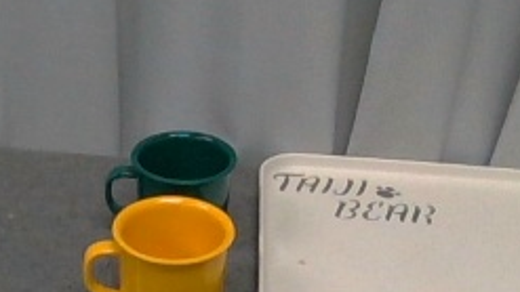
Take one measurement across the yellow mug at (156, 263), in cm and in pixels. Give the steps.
Real size: about 8.7 cm
Opposite edges: (87, 250), (224, 276)
Size in the image = sqrt((224 - 87)^2 + (276 - 250)^2) = 139 px
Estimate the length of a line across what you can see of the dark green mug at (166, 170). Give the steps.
Real size: about 9.0 cm
Opposite edges: (111, 174), (235, 166)
Size in the image = sqrt((235 - 111)^2 + (174 - 166)^2) = 124 px
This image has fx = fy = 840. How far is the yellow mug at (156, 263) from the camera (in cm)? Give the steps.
Distance from the camera = focal length * real size / size in the image = 840 * 8.7 / 139 = 52.6 cm
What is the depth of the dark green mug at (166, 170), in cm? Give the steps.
Distance from the camera = focal length * real size / size in the image = 840 * 9.0 / 124 = 61.0 cm
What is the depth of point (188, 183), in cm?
57.4
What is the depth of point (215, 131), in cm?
74.5
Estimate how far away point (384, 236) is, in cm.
66.3
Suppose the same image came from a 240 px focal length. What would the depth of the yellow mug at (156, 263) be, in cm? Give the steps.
Distance from the camera = focal length * real size / size in the image = 240 * 8.7 / 139 = 15.0 cm
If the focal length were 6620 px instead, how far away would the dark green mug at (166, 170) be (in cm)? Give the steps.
Distance from the camera = focal length * real size / size in the image = 6620 * 9.0 / 124 = 480.5 cm
